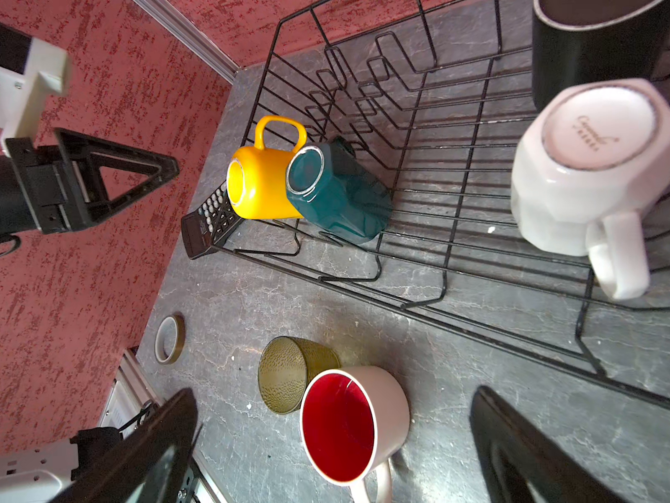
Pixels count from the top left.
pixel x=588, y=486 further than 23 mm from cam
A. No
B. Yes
B.

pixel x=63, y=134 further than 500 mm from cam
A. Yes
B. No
B.

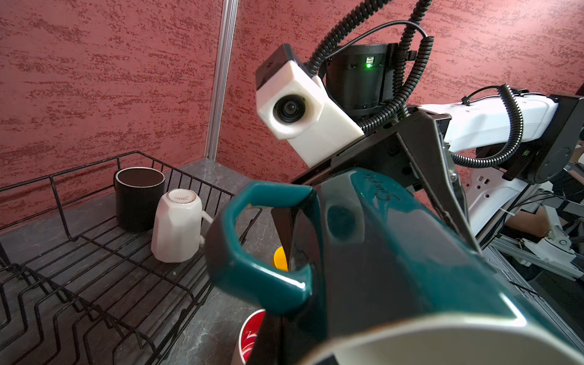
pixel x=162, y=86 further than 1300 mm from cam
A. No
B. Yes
A.

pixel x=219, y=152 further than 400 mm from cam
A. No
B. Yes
B.

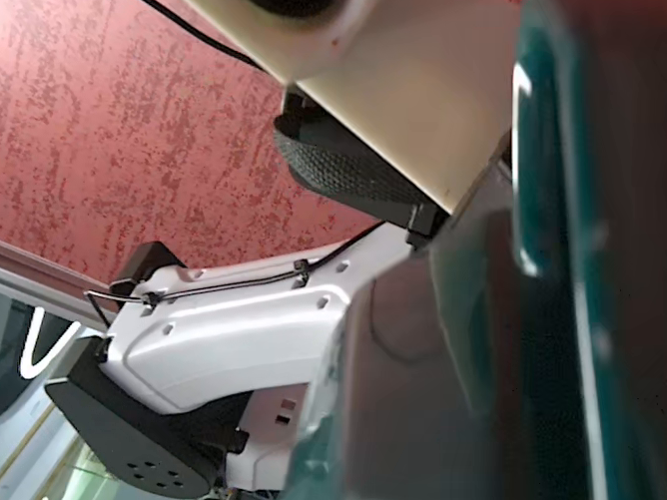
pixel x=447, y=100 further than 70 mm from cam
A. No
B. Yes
B.

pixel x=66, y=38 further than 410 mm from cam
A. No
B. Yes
B.

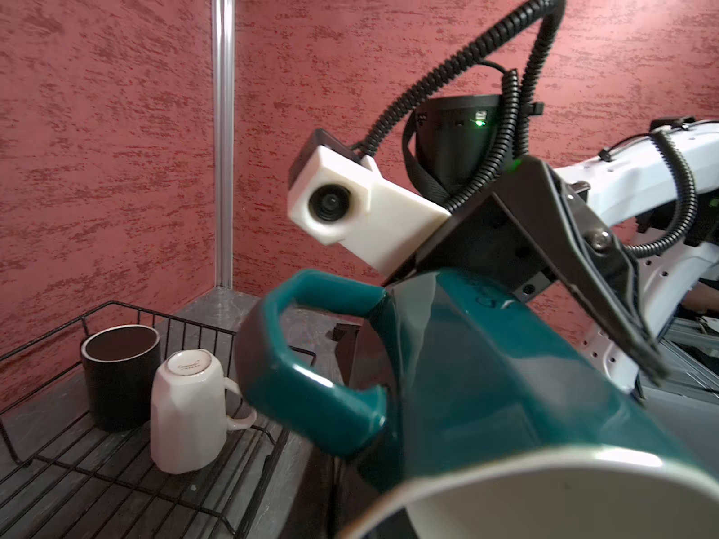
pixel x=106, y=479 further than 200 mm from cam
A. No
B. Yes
B.

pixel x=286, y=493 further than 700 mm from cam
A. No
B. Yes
A.

